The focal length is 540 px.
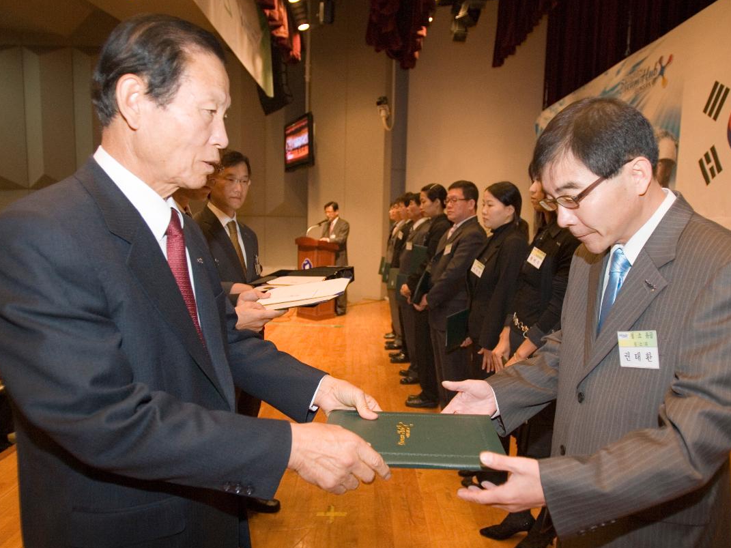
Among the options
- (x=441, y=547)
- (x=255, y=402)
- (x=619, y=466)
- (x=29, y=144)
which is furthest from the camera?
(x=29, y=144)

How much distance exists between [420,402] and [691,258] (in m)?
3.57

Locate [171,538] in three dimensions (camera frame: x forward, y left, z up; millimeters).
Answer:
(1035, 371, -506)

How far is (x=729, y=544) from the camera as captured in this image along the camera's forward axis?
117cm

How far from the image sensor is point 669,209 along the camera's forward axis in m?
1.17

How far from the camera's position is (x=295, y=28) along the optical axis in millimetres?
7430

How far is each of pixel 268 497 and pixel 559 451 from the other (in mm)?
759

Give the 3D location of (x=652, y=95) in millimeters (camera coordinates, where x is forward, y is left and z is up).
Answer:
(4279, -2319, 1442)

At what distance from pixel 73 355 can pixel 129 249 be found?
0.72ft

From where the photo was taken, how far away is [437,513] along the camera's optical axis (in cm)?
276

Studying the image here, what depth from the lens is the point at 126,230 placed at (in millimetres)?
1001

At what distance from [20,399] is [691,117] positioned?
4.31 m

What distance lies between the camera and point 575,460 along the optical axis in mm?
1001

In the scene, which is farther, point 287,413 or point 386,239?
point 386,239

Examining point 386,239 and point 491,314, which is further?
point 386,239

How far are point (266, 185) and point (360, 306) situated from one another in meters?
3.49

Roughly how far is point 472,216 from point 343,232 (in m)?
4.75

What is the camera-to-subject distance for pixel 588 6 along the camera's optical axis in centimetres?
642

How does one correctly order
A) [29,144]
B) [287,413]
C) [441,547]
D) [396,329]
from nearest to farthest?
[287,413], [441,547], [396,329], [29,144]

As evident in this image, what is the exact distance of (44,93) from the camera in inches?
372

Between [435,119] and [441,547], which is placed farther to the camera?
[435,119]

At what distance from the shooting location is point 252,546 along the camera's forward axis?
2.52 meters

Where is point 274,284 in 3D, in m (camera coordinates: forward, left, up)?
(2.25, 0.38, -0.05)
